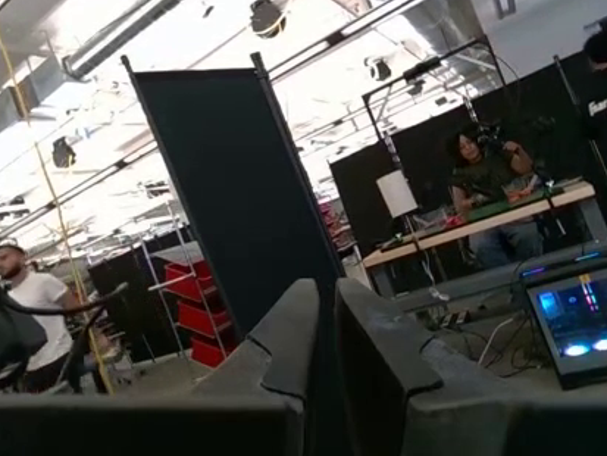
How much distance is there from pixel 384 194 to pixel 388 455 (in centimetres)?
300.1

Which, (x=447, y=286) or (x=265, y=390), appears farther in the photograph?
(x=447, y=286)

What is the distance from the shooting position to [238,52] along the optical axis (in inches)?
151.50

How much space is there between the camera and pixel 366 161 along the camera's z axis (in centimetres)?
406.6

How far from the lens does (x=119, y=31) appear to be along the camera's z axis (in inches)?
117.94

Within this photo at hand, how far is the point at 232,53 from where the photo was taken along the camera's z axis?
3.853 meters

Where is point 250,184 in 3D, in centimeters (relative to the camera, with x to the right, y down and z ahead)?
(-17.1, -13.9, 151.4)

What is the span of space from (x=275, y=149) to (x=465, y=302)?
1.755 meters

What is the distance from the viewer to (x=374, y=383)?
7.9cm

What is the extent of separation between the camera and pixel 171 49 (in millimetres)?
3533

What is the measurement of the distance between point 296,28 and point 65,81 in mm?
1841

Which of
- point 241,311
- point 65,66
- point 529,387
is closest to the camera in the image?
point 241,311

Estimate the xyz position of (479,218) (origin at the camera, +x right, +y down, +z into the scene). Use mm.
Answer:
(934, -53, 2585)

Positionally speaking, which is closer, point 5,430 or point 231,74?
point 5,430

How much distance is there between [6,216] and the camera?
462.4 cm

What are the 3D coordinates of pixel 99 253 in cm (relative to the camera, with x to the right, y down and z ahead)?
(-211.1, 26.4, 480.5)

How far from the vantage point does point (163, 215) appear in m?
4.701

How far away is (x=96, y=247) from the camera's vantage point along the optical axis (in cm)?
479.6

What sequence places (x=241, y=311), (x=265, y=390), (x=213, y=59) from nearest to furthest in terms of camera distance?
(x=265, y=390), (x=241, y=311), (x=213, y=59)

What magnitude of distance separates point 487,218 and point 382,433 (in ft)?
8.544

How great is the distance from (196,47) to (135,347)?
3.010m

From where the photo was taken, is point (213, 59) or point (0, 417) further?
point (213, 59)

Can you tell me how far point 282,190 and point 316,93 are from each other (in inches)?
121.32
